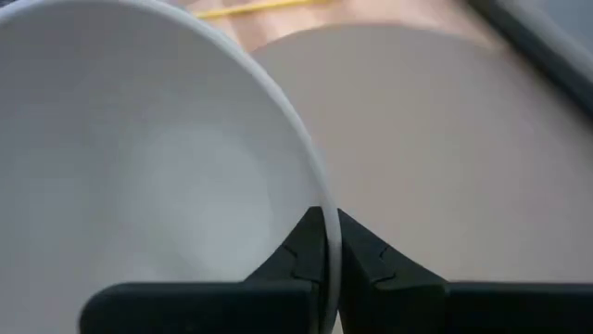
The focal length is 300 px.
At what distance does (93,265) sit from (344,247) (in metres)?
0.121

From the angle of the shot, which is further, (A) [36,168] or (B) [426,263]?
(B) [426,263]

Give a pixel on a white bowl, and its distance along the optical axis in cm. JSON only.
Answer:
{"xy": [140, 167], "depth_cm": 13.1}

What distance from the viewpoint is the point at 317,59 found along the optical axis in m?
0.301

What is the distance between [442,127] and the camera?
0.250 metres

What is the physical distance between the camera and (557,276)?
196mm

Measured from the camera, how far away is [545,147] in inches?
9.06

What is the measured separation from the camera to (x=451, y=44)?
0.283 meters

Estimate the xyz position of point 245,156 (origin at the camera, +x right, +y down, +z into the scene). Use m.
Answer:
(-0.020, -0.005, 0.118)

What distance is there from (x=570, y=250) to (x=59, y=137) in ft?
0.979

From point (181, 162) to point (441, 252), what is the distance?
0.601ft

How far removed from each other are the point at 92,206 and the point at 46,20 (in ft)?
0.244

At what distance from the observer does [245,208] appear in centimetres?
12.5

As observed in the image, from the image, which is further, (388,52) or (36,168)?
(388,52)

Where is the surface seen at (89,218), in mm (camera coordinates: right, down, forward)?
(-93, 23, 135)

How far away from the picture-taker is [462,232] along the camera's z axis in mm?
215

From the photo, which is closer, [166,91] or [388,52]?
[166,91]

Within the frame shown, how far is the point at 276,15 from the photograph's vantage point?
0.337m
